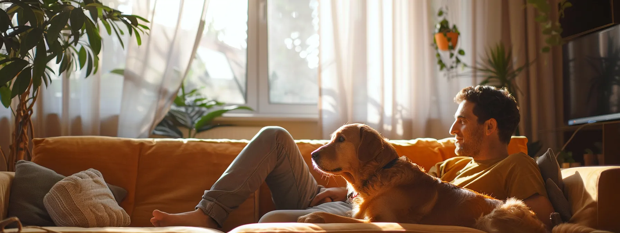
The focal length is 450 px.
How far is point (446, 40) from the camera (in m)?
3.303
